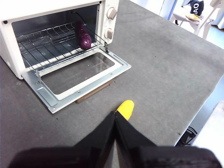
how far till the fingertips are even with the eggplant at (84, 36)
Report lengths in cm. Use a full sentence.
The fingertips would draw even with the eggplant at (84, 36) after a forward move of 38.5 cm.

Gripper needs to go left or right to reach the eggplant at (84, 36)? Use a full sentence.
The lateral correction needed for the eggplant at (84, 36) is to the left.

For the tool to point directly at the eggplant at (84, 36), does it move up or down in the camera picture? Use a full sentence.
In the gripper's camera frame, the direction toward the eggplant at (84, 36) is up.

